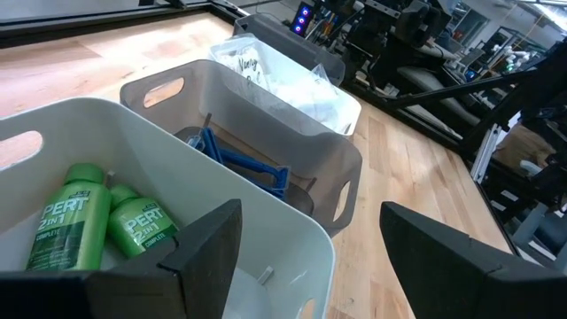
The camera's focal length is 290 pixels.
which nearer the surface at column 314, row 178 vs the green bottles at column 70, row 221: The green bottles at column 70, row 221
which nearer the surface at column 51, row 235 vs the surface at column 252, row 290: The surface at column 51, row 235
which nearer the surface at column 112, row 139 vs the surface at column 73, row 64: The surface at column 112, row 139
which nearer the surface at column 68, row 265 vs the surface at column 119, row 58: The surface at column 68, row 265
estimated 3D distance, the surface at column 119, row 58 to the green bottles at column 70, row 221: 33.6 cm
